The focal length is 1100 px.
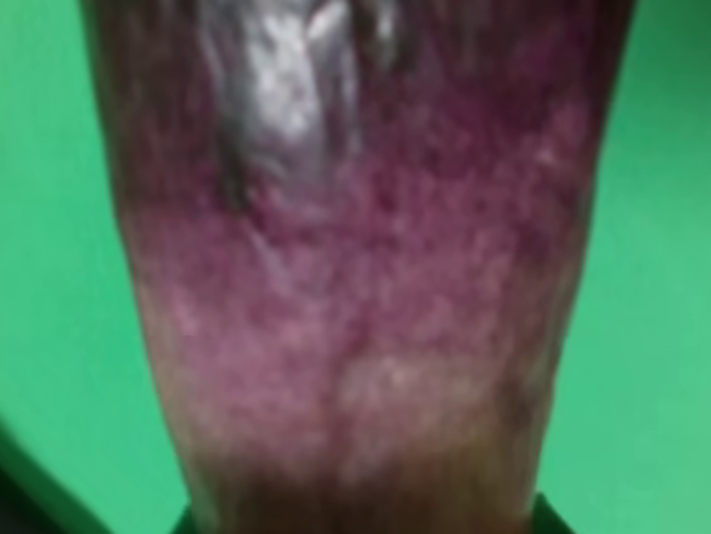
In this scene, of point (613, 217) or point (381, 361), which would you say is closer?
point (381, 361)

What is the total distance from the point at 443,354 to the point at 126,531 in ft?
0.815

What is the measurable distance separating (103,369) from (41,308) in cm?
2.4

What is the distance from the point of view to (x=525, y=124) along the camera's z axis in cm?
7.1

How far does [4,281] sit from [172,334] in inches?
9.32

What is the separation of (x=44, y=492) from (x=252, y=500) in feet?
0.788

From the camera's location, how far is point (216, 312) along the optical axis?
75 mm

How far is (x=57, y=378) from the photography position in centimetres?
30.2

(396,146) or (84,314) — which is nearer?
(396,146)

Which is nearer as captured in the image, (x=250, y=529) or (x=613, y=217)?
(x=250, y=529)

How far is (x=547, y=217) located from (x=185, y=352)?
1.06 inches

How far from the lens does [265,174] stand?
69 millimetres

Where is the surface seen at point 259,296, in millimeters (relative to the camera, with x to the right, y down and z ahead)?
(-6, 2, 73)

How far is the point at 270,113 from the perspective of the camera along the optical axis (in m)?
0.067

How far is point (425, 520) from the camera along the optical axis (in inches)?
3.22

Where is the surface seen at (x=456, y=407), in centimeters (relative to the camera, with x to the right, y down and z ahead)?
(0.7, 1.0, 7.8)

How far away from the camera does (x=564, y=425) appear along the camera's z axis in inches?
11.39

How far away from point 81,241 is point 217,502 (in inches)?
8.79

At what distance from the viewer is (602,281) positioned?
11.21 inches

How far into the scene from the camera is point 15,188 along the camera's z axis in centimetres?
29.6

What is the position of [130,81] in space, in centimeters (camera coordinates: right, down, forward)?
(-1.4, -1.2, 7.1)
